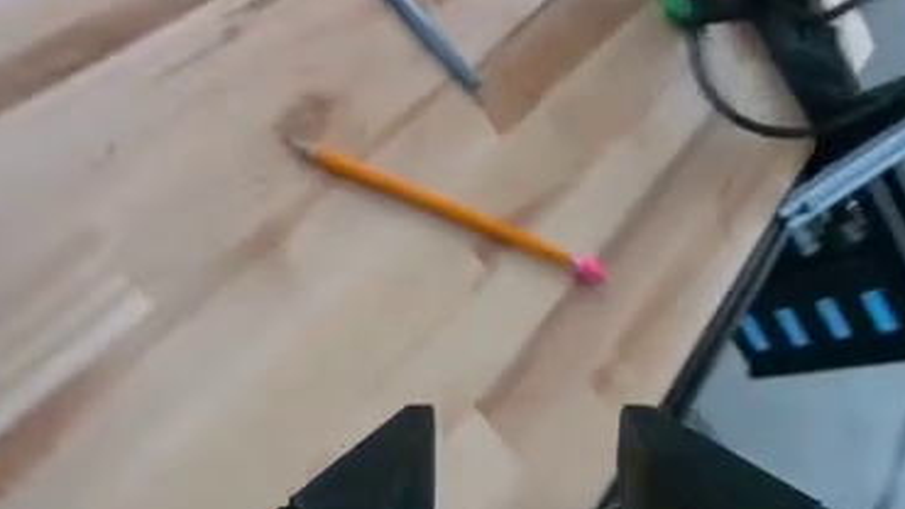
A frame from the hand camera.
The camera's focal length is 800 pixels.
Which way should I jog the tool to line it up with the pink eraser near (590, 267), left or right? Going by the photo, right.
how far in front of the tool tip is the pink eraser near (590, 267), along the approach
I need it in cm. About 33.4 cm along the axis.
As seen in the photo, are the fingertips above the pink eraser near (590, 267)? No.
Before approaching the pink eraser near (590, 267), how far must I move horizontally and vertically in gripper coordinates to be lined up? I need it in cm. Move the gripper 5.8 cm right and 7.7 cm down.
